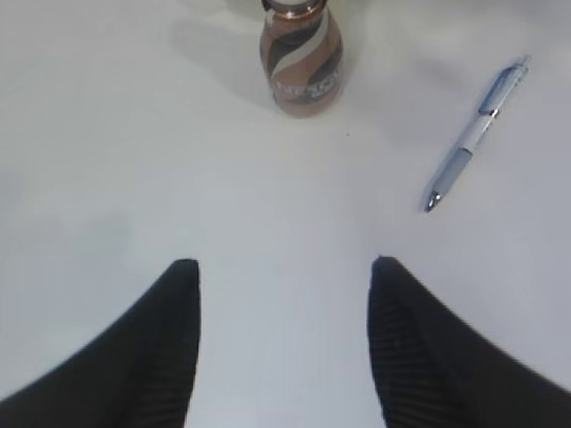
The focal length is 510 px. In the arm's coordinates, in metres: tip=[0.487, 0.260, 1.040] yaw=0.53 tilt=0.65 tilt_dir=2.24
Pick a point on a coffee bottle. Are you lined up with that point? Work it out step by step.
Coffee bottle: at (301, 29)
Where the gripper would land, going straight down: (315, 303)
Gap right in the picture: about -0.003 m
Gap up in the picture: about 0.151 m
Picture right, in the arm's axes = (cos(yaw), sin(yaw)) = (cos(0.53), sin(0.53)) = (0.863, 0.506)
Picture up, in the arm's axes = (-sin(yaw), cos(yaw)) = (-0.506, 0.863)
Move = gap right * picture right + gap up * picture up = -0.003 * (0.863, 0.506) + 0.151 * (-0.506, 0.863) = (-0.079, 0.129) m
Target = tip + move = (0.487, 0.260) + (-0.079, 0.129) = (0.408, 0.389) m
Length of the move = sqrt((-0.079)^2 + 0.129^2) = 0.151 m
Lined up (within 0.02 m)? 0.151 >= 0.02, so no
